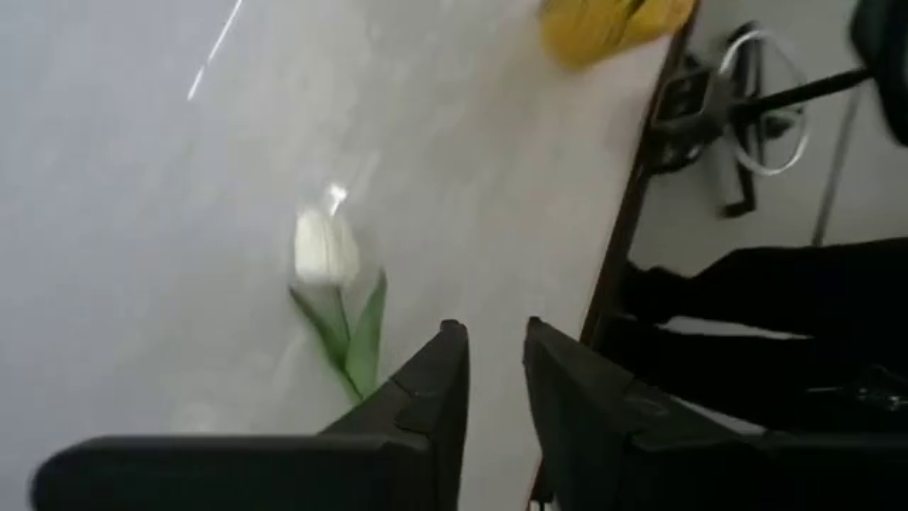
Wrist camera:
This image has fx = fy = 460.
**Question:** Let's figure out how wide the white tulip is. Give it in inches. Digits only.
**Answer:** 1.4

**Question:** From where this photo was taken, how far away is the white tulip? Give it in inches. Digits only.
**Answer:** 10.5

